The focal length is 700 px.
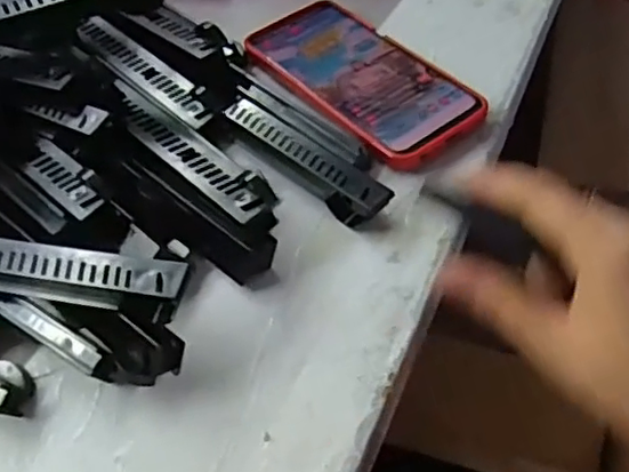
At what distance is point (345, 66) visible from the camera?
0.450 metres

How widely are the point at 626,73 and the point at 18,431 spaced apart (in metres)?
0.831

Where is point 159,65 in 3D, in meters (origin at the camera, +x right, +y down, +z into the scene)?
(-0.099, -0.110, 0.459)

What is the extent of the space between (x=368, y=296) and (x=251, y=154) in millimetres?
120

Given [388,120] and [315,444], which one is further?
[388,120]

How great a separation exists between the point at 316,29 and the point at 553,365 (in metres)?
0.298

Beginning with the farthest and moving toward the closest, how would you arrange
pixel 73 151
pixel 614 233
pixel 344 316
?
pixel 73 151, pixel 344 316, pixel 614 233

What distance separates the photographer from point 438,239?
1.226 ft

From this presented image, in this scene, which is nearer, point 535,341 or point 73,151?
point 535,341

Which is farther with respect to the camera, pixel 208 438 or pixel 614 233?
pixel 208 438

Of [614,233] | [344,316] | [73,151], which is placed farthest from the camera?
[73,151]

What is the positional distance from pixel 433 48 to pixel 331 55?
73 millimetres

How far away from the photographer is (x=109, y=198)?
14.62 inches

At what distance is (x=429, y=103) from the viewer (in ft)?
1.381

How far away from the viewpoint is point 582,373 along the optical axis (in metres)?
0.263

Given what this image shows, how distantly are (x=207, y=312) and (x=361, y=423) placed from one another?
9.7cm

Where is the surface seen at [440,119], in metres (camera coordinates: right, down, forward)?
(0.075, -0.069, 0.411)

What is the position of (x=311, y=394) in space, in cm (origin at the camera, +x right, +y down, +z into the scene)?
(-0.1, 7.3, 32.4)

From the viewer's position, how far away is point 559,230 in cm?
27.7

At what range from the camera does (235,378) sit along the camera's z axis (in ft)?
1.086

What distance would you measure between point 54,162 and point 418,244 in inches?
7.95

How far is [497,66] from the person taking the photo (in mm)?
456

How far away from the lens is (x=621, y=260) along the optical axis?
10.33 inches
